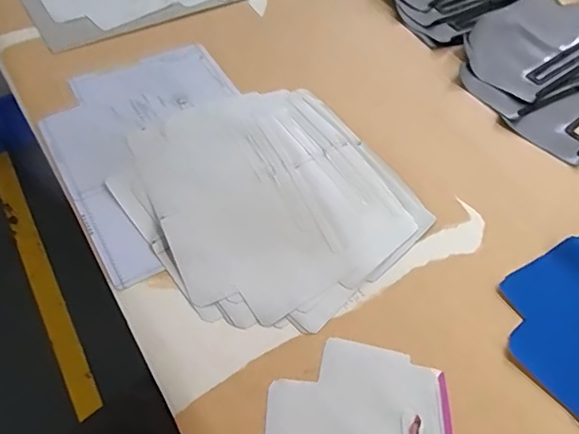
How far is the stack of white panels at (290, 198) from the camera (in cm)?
57.3
